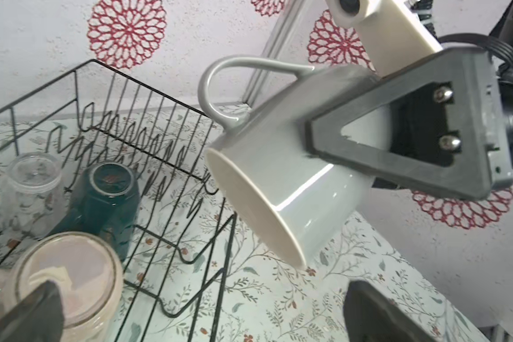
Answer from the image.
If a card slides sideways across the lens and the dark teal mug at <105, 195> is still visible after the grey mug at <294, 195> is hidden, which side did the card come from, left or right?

Right.

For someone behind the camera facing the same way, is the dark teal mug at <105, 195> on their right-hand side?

No.

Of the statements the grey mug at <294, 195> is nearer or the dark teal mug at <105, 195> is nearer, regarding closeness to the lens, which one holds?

The grey mug is nearer.

